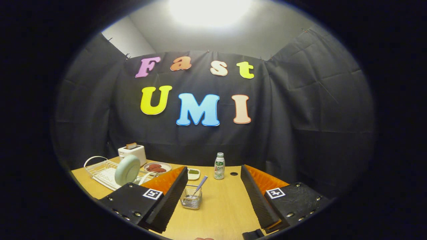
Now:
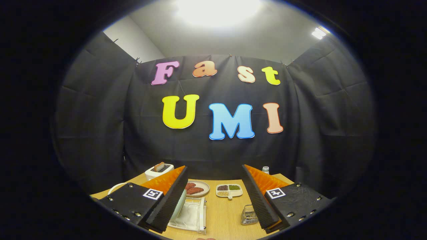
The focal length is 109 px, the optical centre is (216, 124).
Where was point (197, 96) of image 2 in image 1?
[170, 87]
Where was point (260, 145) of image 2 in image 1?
[225, 134]
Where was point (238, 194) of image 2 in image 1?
[194, 178]
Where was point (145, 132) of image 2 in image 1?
[125, 118]
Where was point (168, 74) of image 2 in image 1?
[150, 68]
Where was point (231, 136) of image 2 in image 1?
[196, 122]
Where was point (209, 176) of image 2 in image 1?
[175, 160]
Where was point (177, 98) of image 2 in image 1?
[154, 88]
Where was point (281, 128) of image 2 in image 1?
[248, 119]
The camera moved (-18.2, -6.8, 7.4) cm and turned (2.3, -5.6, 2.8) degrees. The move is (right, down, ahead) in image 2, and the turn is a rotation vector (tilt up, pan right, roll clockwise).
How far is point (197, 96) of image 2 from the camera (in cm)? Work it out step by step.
Same point in image 1: (170, 87)
Lens distortion: too large to triangulate
Depth ≈ 83.4 cm
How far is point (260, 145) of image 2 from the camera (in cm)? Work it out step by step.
Same point in image 1: (225, 134)
Lens distortion: too large to triangulate
Depth ≈ 78.6 cm
